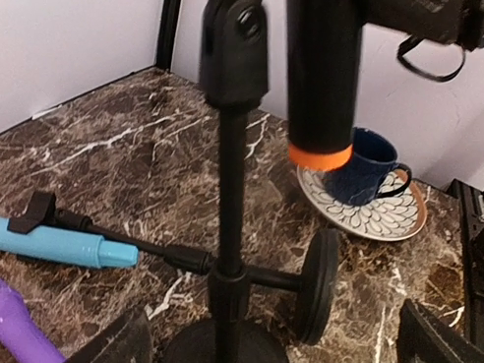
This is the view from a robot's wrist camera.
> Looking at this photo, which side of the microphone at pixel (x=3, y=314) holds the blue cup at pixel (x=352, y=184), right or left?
right
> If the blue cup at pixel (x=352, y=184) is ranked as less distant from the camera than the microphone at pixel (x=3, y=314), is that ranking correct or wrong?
wrong
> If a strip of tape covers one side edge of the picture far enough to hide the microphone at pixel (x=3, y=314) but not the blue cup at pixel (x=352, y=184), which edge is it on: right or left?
left
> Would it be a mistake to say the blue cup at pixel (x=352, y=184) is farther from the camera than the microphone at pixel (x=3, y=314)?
no
